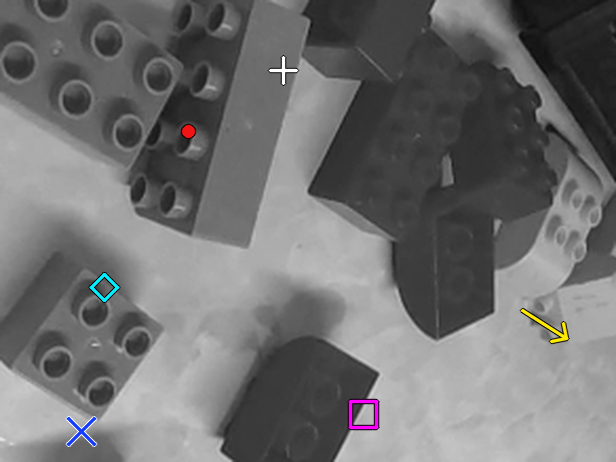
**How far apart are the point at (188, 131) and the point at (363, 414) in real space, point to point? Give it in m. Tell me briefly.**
approx 0.147 metres

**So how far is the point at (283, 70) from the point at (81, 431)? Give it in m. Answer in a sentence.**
They're about 0.119 metres apart.

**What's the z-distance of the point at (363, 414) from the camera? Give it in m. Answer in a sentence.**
That's 0.315 metres.

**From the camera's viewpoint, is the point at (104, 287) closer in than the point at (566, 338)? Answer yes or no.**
yes

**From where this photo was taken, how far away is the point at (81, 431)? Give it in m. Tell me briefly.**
About 0.239 metres from the camera.

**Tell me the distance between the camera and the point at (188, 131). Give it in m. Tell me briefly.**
Close to 0.218 metres.

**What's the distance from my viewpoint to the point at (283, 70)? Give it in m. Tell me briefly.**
0.220 metres.

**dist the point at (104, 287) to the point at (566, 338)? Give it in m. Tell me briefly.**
Straight line: 0.225 metres.

